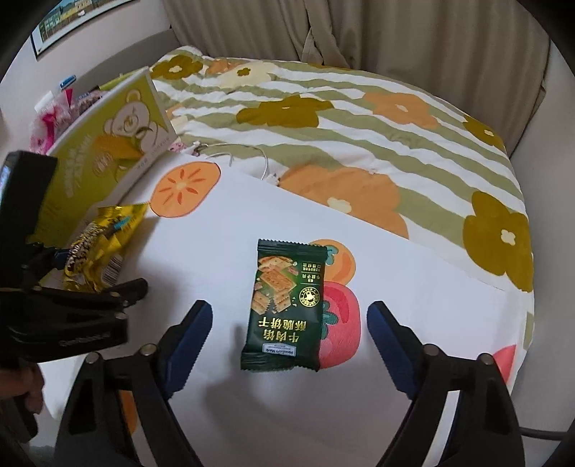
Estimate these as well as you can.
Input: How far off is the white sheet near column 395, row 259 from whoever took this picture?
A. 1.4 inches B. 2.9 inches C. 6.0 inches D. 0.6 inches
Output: C
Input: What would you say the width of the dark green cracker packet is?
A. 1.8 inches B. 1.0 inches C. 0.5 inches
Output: A
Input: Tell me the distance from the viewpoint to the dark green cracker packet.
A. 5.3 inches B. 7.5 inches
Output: A
